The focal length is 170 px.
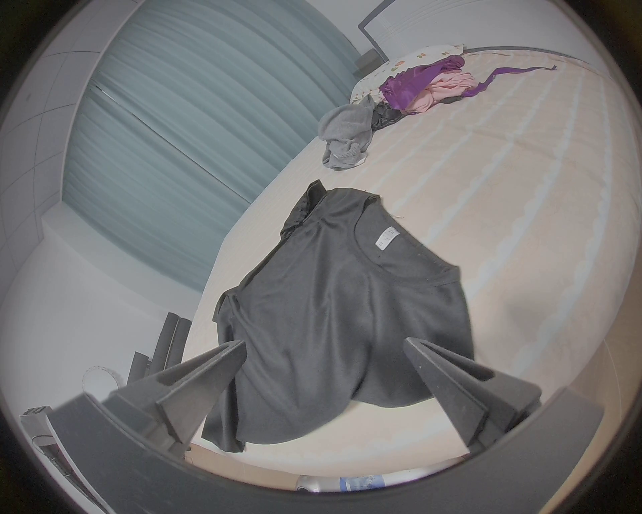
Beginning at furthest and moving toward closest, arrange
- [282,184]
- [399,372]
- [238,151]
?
[238,151]
[282,184]
[399,372]

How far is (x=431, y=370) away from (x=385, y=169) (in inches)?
13.13

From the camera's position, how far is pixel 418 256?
0.574 feet

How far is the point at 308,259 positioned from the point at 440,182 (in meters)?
0.24

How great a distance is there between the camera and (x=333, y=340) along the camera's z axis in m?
0.19

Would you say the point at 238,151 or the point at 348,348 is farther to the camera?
the point at 238,151

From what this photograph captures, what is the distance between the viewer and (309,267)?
298 mm

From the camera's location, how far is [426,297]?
0.481 feet

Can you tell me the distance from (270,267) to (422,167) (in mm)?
372

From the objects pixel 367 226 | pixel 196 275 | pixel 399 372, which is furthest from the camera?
pixel 196 275

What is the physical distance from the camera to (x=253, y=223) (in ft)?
2.67

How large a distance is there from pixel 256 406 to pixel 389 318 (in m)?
0.24

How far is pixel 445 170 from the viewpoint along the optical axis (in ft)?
0.66

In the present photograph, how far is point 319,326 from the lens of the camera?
0.703 ft

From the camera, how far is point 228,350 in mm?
75

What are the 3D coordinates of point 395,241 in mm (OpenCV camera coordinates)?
(95, -20, 207)

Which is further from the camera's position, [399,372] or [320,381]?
[320,381]

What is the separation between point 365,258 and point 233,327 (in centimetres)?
36.1

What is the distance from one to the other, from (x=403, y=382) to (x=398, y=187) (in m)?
0.26

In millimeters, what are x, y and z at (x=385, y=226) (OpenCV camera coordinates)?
(90, -43, 230)

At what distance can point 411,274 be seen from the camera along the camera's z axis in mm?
169

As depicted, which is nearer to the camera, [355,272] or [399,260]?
[399,260]

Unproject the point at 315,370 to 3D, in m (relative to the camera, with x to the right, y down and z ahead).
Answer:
(-0.006, 0.133, 0.182)
